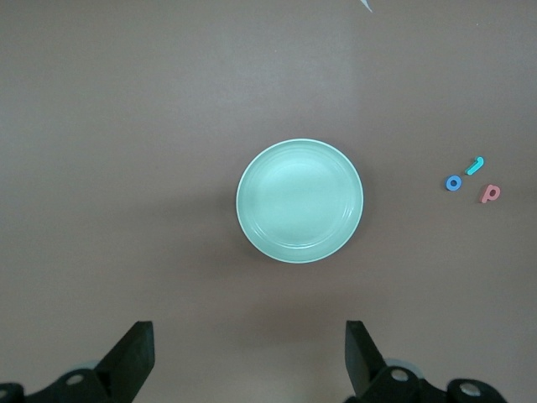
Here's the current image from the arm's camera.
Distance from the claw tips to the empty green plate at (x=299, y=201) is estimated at 37.3 cm.
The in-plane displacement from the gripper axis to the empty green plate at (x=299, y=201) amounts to 5.6 cm to the right and 3.5 cm up.
